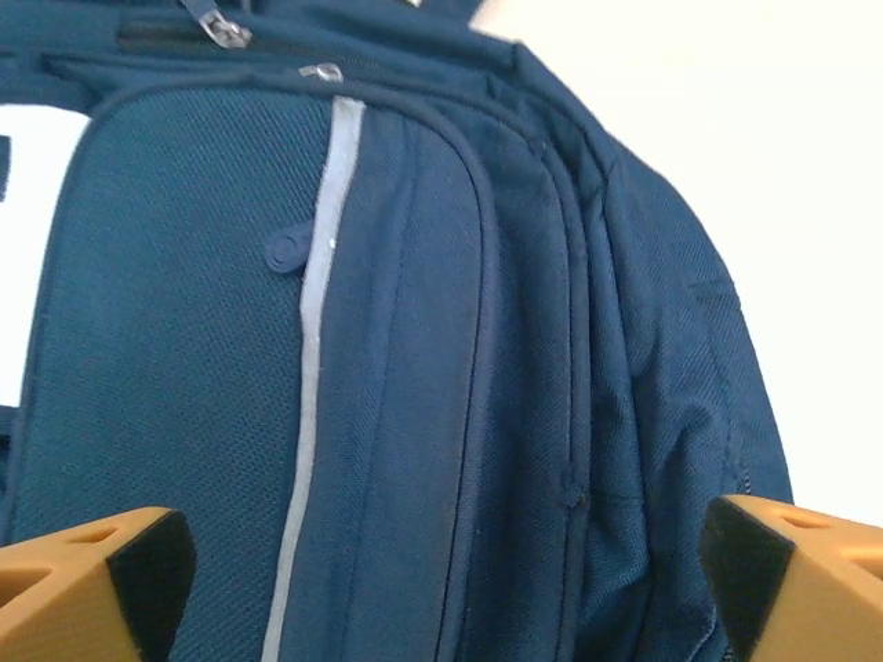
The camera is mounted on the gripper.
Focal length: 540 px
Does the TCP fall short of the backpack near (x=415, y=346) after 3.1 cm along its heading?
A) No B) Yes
B
